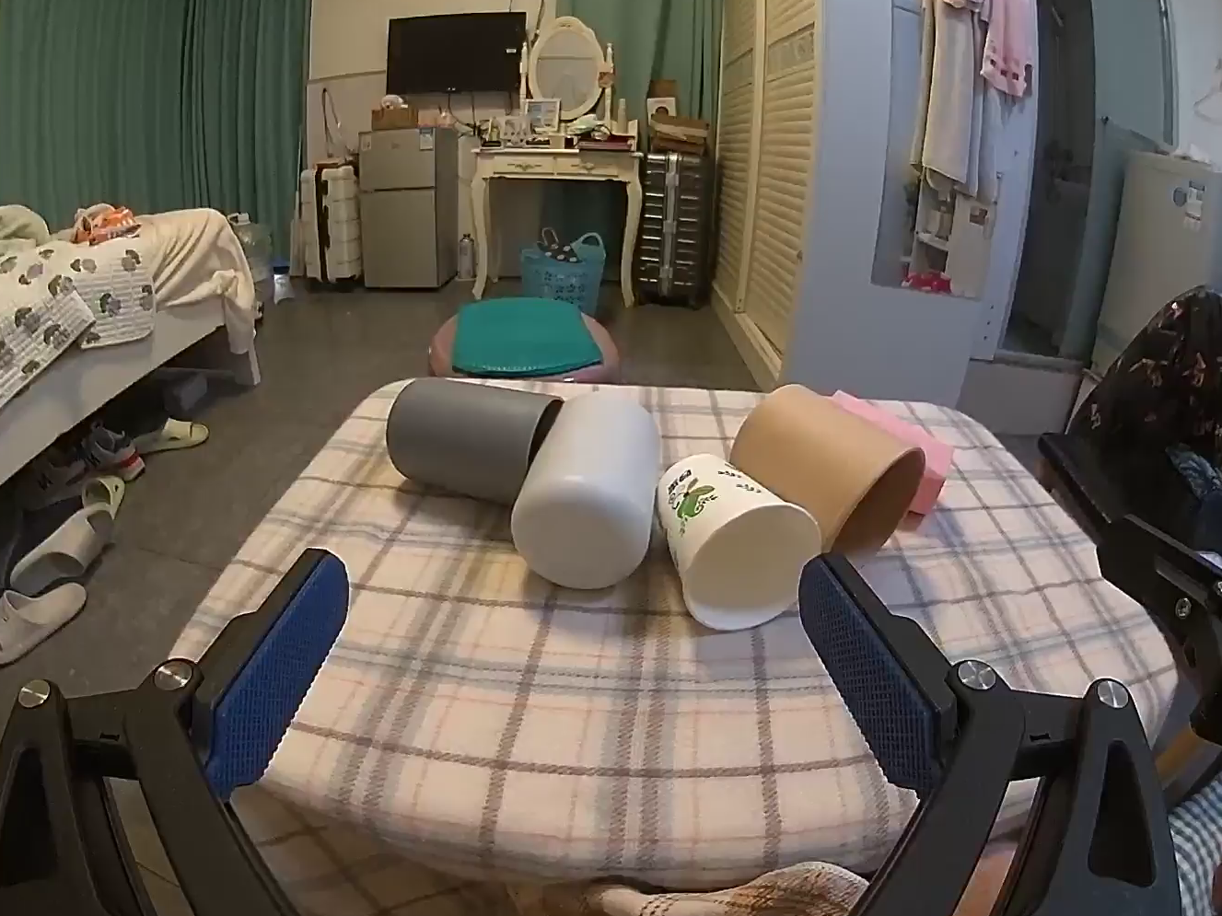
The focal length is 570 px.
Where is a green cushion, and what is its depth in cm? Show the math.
Location: (502, 337)
Edges: (455, 336), (592, 336)
Span in pixels = 592 - 455 = 137 px
True span ≈ 18.6 cm
Depth = focal length × true span / span in pixels = 570 × 18.6 / 137 = 77.4 cm
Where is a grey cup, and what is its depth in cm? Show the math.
Location: (461, 436)
Edges: (457, 491), (480, 384)
Span in pixels = √((480 - 457)² + (491 - 384)²) = 109 px
True span ≈ 6.6 cm
Depth = focal length × true span / span in pixels = 570 × 6.6 / 109 = 34.5 cm
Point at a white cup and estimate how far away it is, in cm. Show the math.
Location: (742, 545)
Edges: (687, 606), (761, 485)
Span in pixels = √((761 - 687)² + (606 - 485)²) = 142 px
True span ≈ 6.6 cm
Depth = focal length × true span / span in pixels = 570 × 6.6 / 142 = 26.5 cm
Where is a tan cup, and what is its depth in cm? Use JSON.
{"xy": [814, 454], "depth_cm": 27.3}
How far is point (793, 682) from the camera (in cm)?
22.4
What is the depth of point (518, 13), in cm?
237.2
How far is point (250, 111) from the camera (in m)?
2.708
